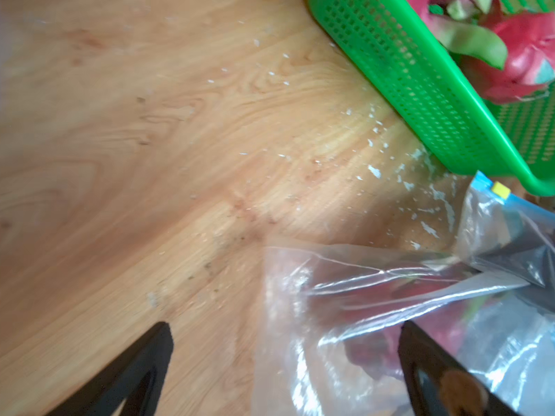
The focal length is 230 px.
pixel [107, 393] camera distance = 7 centimetres
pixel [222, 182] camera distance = 22 centimetres
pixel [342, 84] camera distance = 27 centimetres
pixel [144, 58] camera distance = 20 centimetres
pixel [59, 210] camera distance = 18 centimetres
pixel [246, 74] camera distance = 23 centimetres
